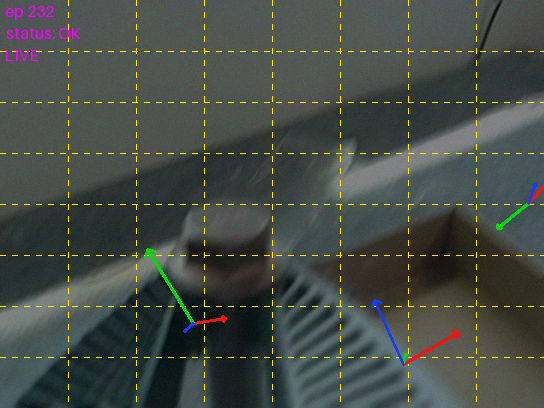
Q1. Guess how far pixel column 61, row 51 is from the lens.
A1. about 45.7cm

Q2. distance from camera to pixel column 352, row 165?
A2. about 56.8cm

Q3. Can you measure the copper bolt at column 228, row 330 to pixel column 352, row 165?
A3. about 46.4cm

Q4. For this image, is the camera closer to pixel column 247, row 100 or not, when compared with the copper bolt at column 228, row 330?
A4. no

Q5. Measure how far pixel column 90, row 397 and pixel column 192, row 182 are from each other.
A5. about 45.4cm

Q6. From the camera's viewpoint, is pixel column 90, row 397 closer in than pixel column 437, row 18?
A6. yes

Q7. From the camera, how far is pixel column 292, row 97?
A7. about 60.8cm

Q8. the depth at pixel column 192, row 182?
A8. about 54.6cm

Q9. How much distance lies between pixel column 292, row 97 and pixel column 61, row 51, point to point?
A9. about 22.8cm

